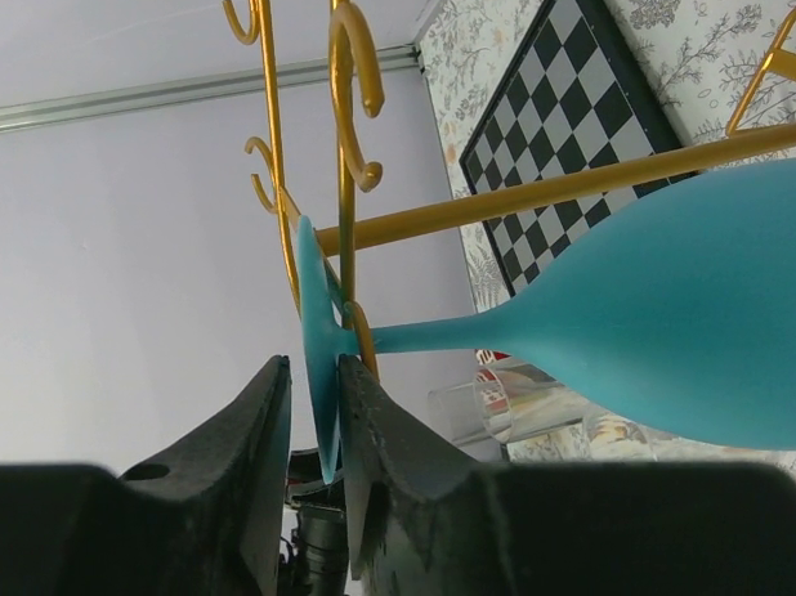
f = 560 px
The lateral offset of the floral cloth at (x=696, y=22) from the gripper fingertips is 10.8 inches right.
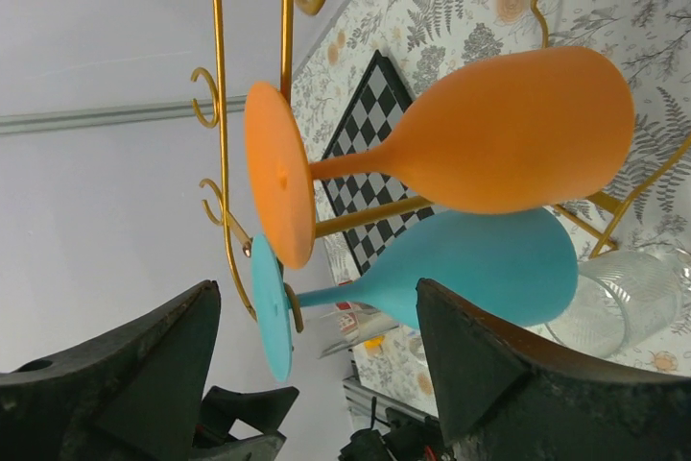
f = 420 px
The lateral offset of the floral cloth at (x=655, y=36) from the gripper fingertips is 10.3 inches right.
